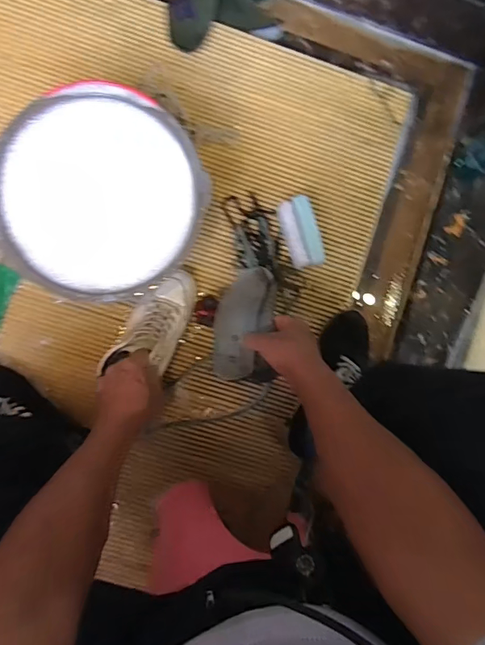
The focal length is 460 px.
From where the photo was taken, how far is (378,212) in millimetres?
836

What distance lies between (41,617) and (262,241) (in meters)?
0.61

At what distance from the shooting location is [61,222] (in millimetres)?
643

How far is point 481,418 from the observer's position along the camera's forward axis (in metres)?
0.51

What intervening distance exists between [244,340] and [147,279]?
162mm

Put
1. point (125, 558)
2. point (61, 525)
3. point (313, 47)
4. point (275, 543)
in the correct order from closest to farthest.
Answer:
point (61, 525) → point (275, 543) → point (125, 558) → point (313, 47)

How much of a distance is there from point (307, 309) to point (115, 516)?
469 millimetres

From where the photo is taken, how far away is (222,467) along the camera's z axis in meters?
0.81

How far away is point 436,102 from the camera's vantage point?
33.29 inches

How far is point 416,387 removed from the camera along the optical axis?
593 millimetres

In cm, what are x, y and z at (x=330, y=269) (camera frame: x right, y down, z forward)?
(15.6, -9.4, 81.4)

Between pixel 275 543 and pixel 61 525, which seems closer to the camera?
pixel 61 525

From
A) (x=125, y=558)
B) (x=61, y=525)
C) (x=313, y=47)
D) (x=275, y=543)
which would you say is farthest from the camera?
(x=313, y=47)

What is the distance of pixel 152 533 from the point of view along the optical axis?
0.76 m

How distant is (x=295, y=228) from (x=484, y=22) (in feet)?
1.47

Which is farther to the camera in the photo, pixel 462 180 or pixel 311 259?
pixel 462 180

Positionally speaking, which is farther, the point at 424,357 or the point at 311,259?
the point at 424,357

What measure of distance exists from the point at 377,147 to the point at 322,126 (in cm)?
10.7

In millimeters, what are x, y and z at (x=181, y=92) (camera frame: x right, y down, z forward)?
(-105, -399, 796)

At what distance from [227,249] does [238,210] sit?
0.07 m

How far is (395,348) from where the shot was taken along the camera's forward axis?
2.719 ft

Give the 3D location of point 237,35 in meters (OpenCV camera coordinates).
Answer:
(-0.008, -0.505, 0.808)

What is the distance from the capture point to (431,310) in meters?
0.82
